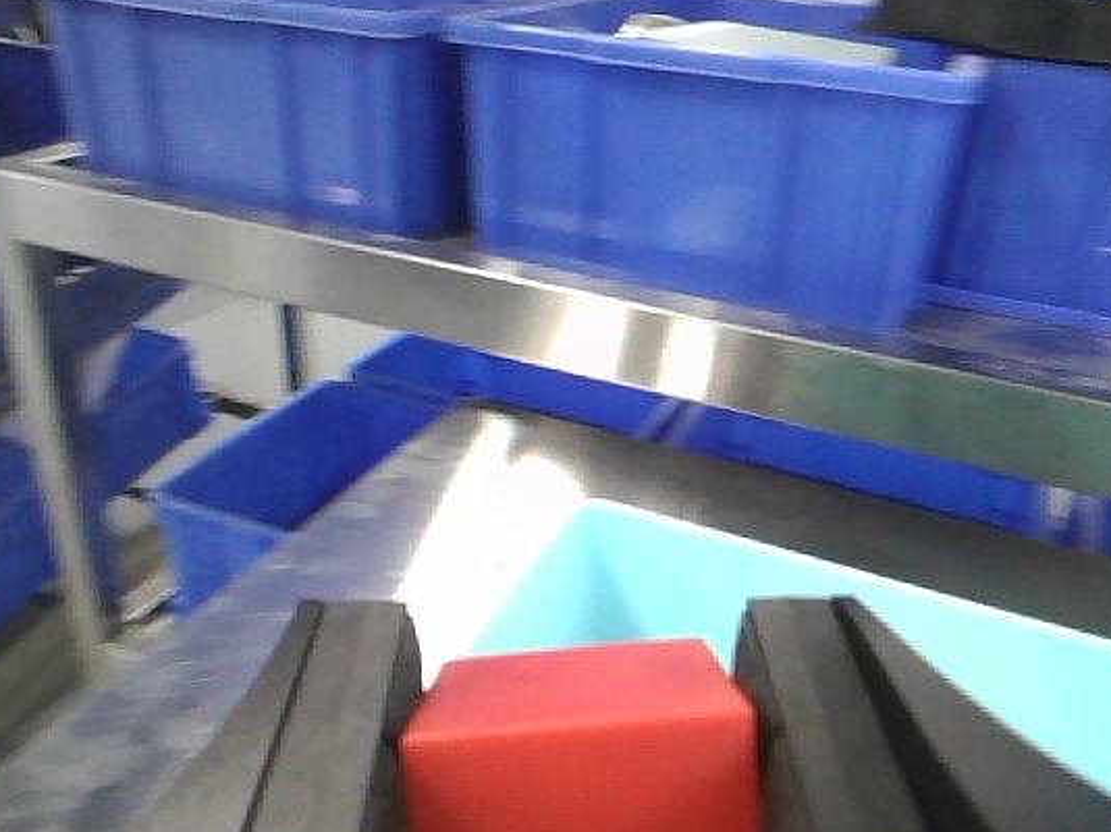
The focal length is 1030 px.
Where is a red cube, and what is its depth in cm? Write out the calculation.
Pixel: (580, 777)
Edges: (408, 796), (756, 778)
Span in the image = √((756 - 408)² + (796 - 778)²) = 348 px
Physical span ≈ 3.3 cm
Distance = focal length · physical span / span in the image = 1030 · 3.3 / 348 = 9.8 cm
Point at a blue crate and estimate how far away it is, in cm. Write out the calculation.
Pixel: (773, 183)
Edges: (468, 85), (952, 187)
Span in the image = √((952 - 468)² + (187 - 85)²) = 495 px
Physical span ≈ 33.2 cm
Distance = focal length · physical span / span in the image = 1030 · 33.2 / 495 = 69.1 cm
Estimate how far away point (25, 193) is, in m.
0.83
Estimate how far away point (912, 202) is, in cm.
64.7
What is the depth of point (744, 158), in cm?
67.2
